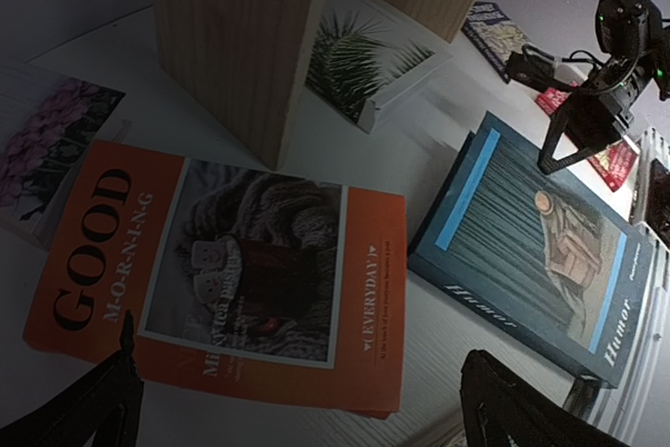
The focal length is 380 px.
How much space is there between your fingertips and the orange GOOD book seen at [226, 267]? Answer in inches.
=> 6.9 inches
